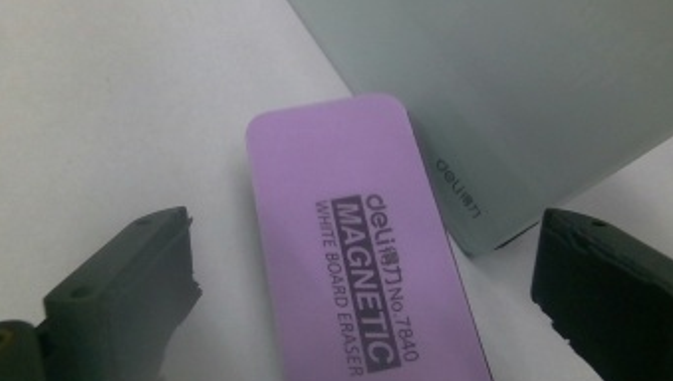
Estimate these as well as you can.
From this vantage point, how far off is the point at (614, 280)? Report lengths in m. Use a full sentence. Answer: The photo places the point at (614, 280) at a depth of 0.075m.
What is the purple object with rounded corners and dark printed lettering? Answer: A magnetic whiteboard eraser
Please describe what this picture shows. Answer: A purple magnetic whiteboard eraser lies on a pale surface beside a grey-green Deli-branded object, with two dark gripper fingers visible at the lower left and right.
